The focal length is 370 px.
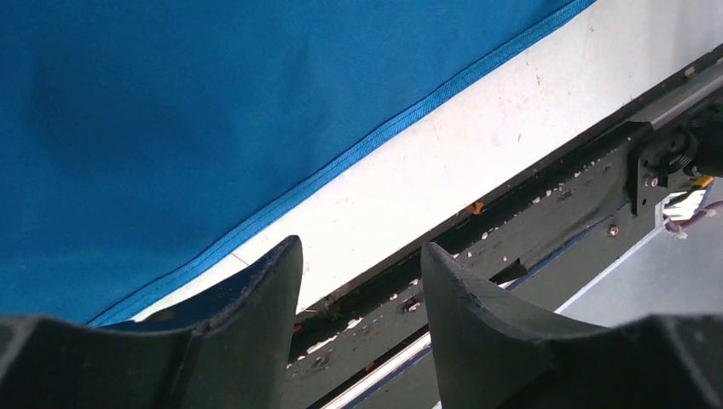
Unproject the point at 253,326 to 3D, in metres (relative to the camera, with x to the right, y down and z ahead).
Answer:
(-0.026, 0.028, 0.086)

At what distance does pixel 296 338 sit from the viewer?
0.220 m

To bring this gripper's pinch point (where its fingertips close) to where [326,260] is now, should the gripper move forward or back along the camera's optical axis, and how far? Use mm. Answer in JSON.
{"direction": "forward", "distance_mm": 62}

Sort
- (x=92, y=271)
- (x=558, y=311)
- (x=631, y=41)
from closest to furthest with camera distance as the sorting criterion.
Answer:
(x=92, y=271) < (x=631, y=41) < (x=558, y=311)

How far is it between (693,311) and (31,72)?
710mm

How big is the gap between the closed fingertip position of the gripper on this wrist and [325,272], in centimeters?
7.0

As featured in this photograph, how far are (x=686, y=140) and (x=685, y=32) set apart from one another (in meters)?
0.092

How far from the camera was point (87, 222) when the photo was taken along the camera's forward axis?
15.1 cm

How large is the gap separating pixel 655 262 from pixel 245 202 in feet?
1.457

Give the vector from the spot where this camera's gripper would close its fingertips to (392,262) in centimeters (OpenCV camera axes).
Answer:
(2.0, 1.9, 8.6)

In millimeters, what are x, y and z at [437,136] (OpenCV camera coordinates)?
(45, -42, 222)

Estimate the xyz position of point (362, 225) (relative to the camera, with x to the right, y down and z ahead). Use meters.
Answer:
(0.000, 0.011, 0.215)

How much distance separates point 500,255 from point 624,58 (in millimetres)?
181

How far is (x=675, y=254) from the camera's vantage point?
1.374ft

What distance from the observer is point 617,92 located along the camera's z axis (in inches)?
11.37

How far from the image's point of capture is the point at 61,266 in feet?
0.496

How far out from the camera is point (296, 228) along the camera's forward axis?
197 millimetres

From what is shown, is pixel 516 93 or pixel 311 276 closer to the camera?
pixel 311 276

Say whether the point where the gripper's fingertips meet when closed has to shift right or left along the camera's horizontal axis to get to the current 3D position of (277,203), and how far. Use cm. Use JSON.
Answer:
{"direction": "left", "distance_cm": 4.2}

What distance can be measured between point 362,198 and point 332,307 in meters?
0.072

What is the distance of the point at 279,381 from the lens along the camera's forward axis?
0.114 metres

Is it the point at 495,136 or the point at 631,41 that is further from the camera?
the point at 631,41

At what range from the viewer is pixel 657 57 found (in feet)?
0.983

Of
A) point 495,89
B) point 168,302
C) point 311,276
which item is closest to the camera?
point 168,302

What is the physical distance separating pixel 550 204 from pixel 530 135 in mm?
64

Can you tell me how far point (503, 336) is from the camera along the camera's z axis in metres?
0.061
